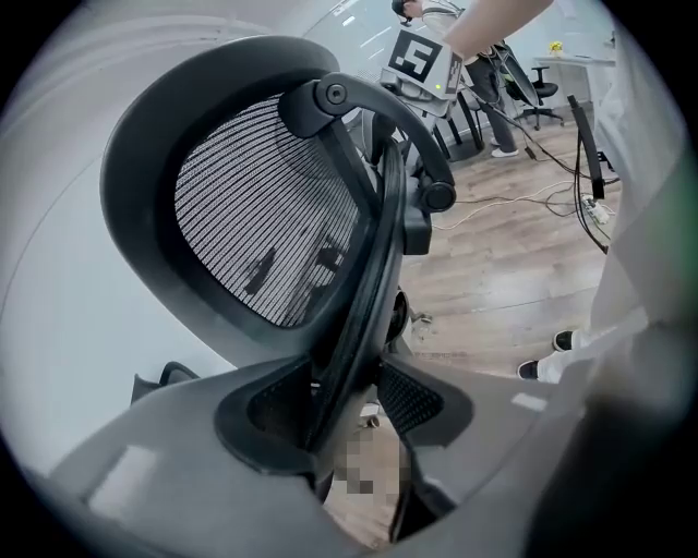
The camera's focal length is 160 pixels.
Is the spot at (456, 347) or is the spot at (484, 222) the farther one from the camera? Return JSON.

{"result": "spot at (484, 222)"}

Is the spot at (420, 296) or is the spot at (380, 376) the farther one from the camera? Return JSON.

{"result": "spot at (420, 296)"}

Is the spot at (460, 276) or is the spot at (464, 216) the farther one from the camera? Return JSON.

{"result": "spot at (464, 216)"}

